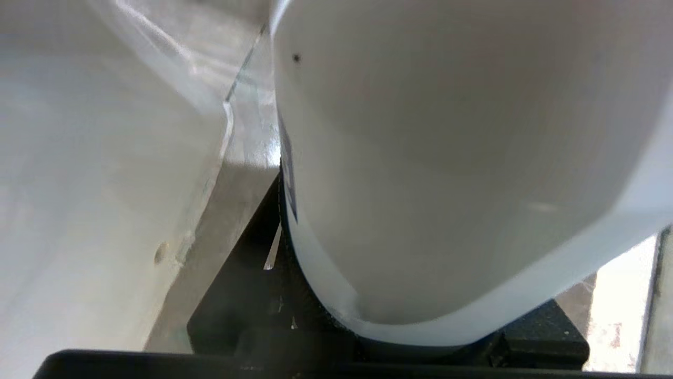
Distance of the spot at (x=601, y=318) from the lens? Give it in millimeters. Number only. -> 251
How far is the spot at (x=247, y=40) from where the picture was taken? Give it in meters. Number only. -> 0.332
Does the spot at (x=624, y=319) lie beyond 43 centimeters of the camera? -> no
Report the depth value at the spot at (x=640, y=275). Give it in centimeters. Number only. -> 24.8
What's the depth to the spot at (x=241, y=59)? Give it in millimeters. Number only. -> 328
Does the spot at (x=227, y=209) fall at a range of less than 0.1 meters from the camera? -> no
